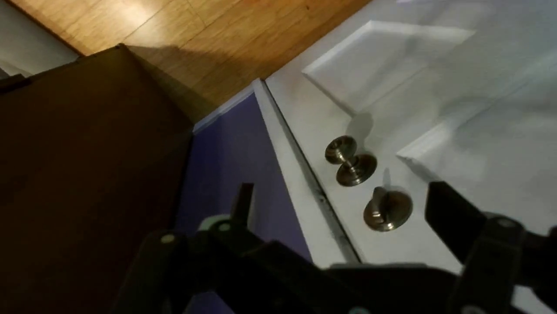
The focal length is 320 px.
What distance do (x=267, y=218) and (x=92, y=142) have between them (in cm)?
41.4

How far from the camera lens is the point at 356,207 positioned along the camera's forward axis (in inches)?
16.98

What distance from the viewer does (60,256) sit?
452 mm

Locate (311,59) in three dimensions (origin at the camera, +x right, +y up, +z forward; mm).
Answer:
(106, 335, 1086)

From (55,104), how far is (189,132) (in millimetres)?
593

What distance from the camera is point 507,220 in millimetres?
117

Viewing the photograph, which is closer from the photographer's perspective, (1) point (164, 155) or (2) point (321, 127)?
(2) point (321, 127)

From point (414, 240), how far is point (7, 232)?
498 mm

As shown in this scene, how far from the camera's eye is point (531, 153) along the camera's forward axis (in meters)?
0.35

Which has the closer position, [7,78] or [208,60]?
[7,78]

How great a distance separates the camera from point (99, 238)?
531 mm

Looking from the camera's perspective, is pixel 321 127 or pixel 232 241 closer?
pixel 232 241

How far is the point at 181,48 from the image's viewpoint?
3.933ft

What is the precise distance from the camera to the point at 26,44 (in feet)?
3.43

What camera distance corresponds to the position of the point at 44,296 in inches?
15.75

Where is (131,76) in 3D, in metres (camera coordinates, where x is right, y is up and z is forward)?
(-0.491, 0.268, 1.053)

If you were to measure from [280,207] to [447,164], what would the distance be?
0.26m
